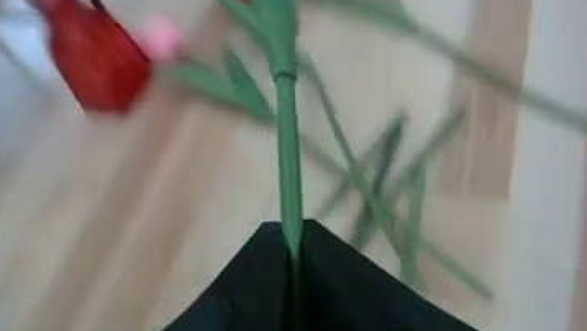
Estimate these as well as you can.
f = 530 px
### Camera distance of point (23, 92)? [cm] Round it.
47 cm

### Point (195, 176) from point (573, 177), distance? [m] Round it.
0.22 m

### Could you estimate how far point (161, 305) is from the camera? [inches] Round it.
12 in

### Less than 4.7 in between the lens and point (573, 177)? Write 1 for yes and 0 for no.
0

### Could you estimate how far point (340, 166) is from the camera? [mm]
336 mm

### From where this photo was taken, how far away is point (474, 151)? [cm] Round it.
32 cm

